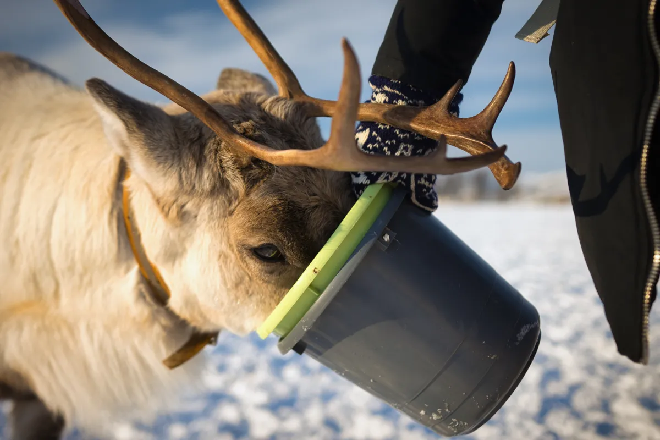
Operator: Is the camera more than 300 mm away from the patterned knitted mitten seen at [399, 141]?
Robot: Yes
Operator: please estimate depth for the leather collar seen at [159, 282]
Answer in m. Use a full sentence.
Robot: The leather collar seen at [159, 282] sits 0.87 m from the camera.
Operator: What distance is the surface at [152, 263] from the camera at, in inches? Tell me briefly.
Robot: The surface at [152, 263] sits 33 in from the camera.
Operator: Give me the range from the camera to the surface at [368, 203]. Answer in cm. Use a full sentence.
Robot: From the viewpoint of this photo, the surface at [368, 203] is 68 cm away.
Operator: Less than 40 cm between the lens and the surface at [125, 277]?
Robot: No
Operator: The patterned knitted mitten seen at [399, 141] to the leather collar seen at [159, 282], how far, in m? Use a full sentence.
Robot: Between the patterned knitted mitten seen at [399, 141] and the leather collar seen at [159, 282], the distance is 0.42 m.
